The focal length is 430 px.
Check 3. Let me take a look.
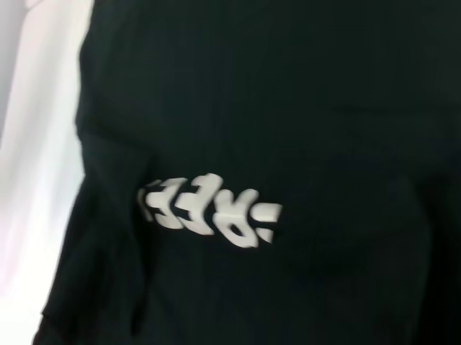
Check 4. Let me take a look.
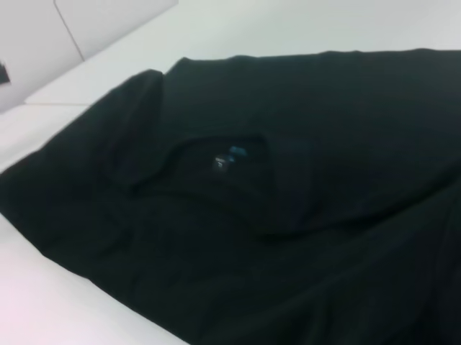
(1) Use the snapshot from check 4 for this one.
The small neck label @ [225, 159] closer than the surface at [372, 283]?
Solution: no
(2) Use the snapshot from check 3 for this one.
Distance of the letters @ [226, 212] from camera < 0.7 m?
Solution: yes
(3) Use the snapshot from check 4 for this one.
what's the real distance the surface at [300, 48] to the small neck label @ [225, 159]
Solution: 0.270 m
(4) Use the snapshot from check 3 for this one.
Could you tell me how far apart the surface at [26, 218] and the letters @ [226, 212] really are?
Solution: Approximately 0.403 m.
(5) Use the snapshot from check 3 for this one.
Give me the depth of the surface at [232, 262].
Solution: Looks like 0.300 m.
